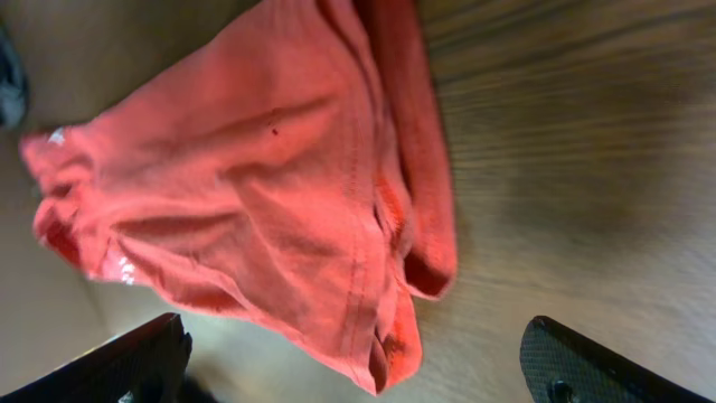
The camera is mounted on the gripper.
left or right to line up w/ the red cloth located at (247, 191)?
Answer:
left
depth from camera for the red cloth located at (247, 191)
Answer:
approx. 0.179 meters
